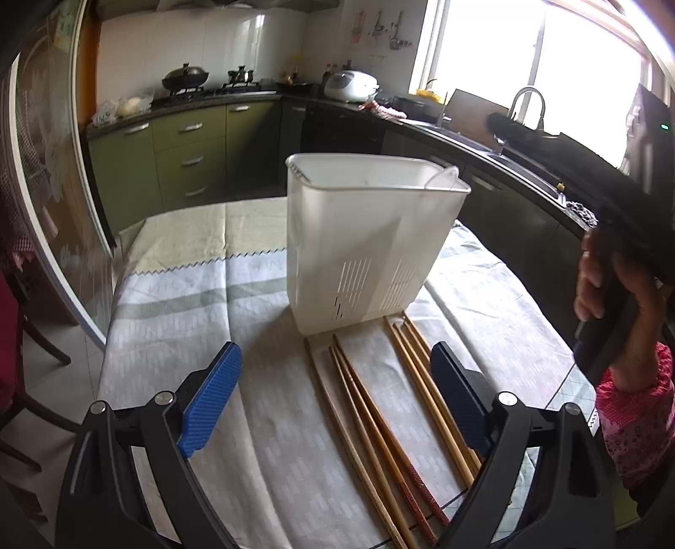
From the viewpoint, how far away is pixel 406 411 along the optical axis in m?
0.206

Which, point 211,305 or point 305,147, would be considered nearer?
point 211,305

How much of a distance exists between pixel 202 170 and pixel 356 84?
3.543ft

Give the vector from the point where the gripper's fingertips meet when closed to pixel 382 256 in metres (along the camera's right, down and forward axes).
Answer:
(0.038, -0.051, 0.071)

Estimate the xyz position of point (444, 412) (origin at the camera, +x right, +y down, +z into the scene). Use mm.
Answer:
(102, 127, 204)

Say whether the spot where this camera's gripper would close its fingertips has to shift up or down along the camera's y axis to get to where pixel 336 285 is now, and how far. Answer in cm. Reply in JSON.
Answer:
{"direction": "up", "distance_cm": 2.8}

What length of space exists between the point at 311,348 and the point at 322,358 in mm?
14

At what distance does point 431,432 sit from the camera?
0.629ft

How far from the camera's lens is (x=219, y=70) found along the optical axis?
1.361m

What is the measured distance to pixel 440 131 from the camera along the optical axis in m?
1.124

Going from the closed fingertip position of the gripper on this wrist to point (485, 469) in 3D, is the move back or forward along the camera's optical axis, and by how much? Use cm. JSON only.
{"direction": "back", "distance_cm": 8.7}

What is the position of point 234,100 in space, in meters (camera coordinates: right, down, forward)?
(-0.605, -1.060, 1.217)

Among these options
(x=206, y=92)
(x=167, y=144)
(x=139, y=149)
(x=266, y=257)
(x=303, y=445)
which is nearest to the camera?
(x=303, y=445)

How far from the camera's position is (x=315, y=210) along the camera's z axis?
150 millimetres

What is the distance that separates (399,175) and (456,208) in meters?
0.062

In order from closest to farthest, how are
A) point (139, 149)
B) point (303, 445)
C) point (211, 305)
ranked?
point (303, 445) → point (211, 305) → point (139, 149)

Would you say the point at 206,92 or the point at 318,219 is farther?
the point at 206,92

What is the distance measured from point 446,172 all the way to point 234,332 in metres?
0.255

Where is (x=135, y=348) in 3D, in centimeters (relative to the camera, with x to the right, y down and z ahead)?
(-20.4, 7.3, 19.9)

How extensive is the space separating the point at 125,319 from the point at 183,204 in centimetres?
155.0

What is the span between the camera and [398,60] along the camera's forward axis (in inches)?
48.54

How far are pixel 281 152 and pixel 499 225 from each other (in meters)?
1.469

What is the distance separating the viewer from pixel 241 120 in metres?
1.340

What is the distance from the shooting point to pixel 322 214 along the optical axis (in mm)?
152

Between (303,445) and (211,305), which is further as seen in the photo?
(211,305)

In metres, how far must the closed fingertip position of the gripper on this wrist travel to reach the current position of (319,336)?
0.125

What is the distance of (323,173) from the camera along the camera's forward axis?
0.191 metres
